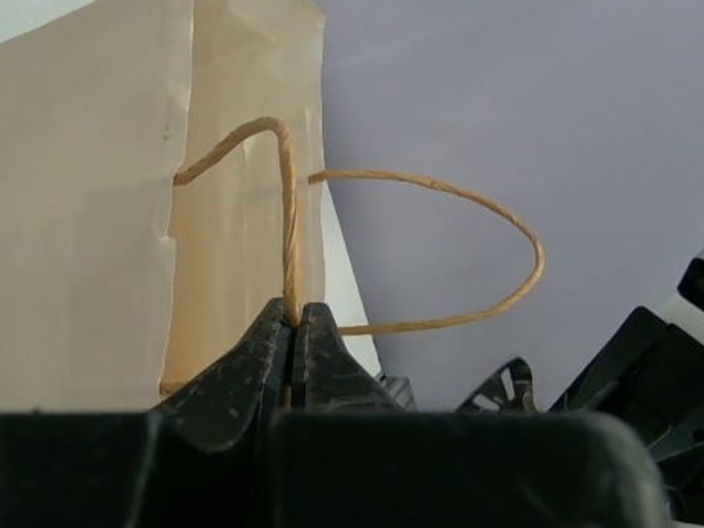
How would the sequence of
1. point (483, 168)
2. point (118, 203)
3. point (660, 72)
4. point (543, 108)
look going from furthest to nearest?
1. point (483, 168)
2. point (543, 108)
3. point (660, 72)
4. point (118, 203)

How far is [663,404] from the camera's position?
1.240 ft

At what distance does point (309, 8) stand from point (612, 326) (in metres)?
0.671

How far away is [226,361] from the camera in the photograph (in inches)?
3.96

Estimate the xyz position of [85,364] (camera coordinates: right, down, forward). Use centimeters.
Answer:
(-10.1, 3.8, 22.4)

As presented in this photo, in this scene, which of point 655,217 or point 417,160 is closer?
point 655,217

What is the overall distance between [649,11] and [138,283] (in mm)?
704

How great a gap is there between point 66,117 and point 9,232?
59 mm

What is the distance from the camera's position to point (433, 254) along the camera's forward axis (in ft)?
2.978

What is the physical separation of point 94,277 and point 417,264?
719 millimetres

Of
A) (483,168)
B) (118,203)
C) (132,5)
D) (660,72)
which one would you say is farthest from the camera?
(483,168)

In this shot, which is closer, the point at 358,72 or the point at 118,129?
the point at 118,129

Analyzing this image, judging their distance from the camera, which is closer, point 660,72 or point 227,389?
point 227,389

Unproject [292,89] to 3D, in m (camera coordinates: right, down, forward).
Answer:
(-0.031, -0.089, 0.305)

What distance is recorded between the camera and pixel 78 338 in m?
0.230

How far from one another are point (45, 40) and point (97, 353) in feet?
0.578

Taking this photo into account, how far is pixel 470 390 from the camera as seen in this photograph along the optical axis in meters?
0.957

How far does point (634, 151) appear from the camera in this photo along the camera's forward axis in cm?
74.7

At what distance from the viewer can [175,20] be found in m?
0.250

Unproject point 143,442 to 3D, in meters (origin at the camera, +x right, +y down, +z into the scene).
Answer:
(-0.013, 0.011, 0.037)

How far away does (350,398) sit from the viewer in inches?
3.37

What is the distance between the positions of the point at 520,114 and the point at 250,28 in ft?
1.868

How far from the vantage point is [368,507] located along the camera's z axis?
0.102ft
